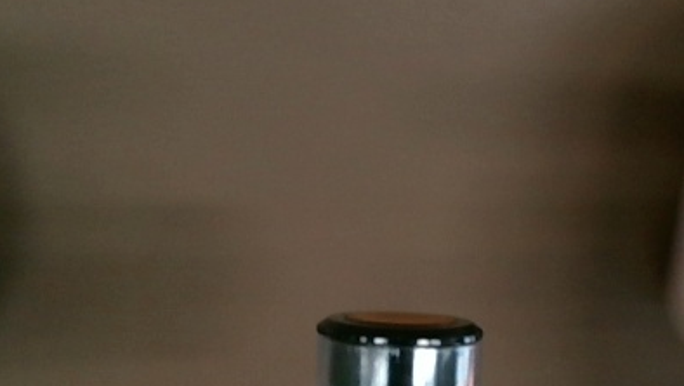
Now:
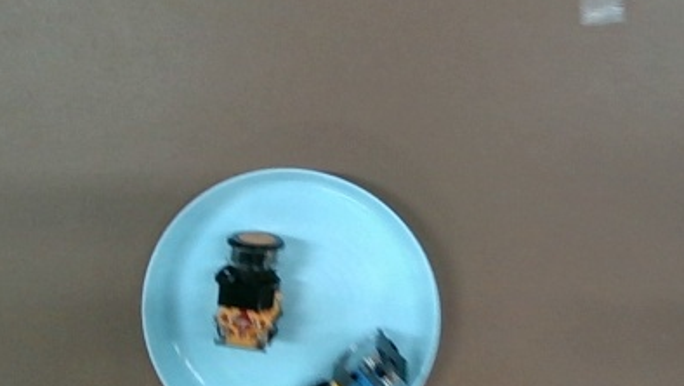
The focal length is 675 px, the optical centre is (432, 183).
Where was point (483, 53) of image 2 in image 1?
out of view
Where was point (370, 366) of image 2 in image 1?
out of view
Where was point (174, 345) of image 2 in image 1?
out of view
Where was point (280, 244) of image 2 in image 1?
out of view
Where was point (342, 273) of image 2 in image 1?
out of view
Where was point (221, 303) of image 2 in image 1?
out of view
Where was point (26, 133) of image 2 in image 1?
out of view
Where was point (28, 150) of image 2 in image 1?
out of view
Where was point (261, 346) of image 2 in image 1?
out of view
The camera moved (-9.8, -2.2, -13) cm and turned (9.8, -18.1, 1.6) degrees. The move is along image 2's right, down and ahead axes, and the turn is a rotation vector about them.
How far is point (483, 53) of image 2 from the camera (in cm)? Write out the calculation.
In image 1: out of view, so can't triangulate
Estimated depth: about 41.6 cm
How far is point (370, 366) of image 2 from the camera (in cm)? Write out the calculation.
In image 1: out of view, so can't triangulate
Estimated depth: about 40.1 cm
